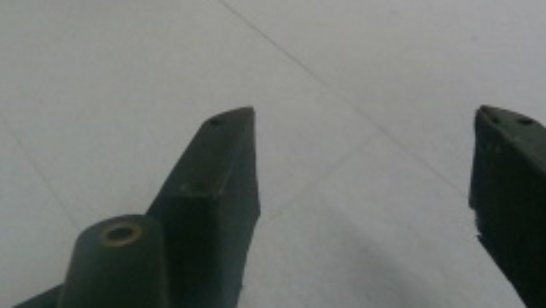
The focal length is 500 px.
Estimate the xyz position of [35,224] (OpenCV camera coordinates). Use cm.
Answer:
(-6.9, 2.0, 15.5)

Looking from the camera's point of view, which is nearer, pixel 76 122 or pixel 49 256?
pixel 49 256

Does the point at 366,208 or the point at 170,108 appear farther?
the point at 170,108

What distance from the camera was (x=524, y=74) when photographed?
6.95 inches

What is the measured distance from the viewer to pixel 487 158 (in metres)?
0.090

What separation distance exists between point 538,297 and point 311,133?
10.0 cm

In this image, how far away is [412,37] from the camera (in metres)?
0.190

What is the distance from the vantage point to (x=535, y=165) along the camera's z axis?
0.242ft

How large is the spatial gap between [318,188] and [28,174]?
0.302ft

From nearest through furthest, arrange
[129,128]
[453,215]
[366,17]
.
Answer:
[453,215] → [129,128] → [366,17]

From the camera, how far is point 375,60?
0.184m

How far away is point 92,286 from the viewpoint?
0.062m

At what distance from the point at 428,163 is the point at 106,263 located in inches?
4.60

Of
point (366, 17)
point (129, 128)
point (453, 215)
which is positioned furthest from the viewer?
point (366, 17)

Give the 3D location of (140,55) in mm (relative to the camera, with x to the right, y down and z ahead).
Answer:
(-50, -38, 193)

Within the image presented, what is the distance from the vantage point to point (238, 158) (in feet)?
0.288

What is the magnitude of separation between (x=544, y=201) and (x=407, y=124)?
97mm

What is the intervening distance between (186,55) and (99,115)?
0.038 meters

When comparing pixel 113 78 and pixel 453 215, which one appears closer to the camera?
pixel 453 215

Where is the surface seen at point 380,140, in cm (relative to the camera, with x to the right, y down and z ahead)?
(3.6, -0.5, 16.4)

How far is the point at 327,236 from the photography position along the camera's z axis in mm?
146

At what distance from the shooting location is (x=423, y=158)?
0.159m

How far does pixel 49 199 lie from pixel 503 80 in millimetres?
159
